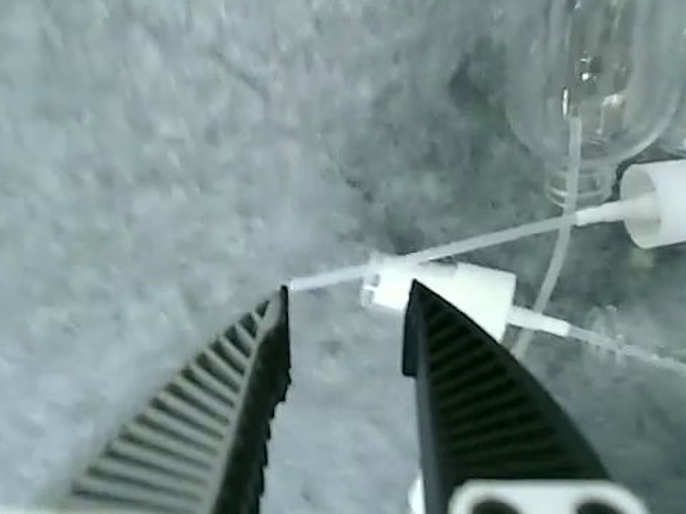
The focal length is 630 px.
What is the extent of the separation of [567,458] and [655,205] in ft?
0.328

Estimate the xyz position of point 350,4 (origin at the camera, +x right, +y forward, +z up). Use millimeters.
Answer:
(2, 181, 73)

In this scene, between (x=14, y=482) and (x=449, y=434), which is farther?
(x=14, y=482)

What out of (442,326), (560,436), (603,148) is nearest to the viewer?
(560,436)

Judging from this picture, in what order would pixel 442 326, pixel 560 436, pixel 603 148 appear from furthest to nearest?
pixel 603 148, pixel 442 326, pixel 560 436

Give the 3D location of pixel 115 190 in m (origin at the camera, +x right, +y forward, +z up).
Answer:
(-0.070, 0.199, 0.021)

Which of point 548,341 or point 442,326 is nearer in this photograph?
point 442,326

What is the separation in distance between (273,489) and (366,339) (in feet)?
0.192

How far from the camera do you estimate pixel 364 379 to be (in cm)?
19.4

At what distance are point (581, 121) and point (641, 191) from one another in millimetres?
25

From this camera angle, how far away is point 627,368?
183 mm

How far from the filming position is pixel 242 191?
0.631 ft

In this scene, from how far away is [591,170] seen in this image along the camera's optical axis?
17.6cm

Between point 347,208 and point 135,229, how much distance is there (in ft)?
0.220

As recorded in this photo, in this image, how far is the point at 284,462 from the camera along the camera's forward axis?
0.203m

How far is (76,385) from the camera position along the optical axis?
208mm

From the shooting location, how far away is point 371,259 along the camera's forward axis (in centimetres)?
18.9

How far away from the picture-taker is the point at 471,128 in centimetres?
18.0

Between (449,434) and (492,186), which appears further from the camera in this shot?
(492,186)

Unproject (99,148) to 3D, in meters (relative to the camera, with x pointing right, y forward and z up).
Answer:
(-0.075, 0.198, 0.034)

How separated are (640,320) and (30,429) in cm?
19.4

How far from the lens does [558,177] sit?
6.98 inches

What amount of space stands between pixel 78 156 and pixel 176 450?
0.137 metres
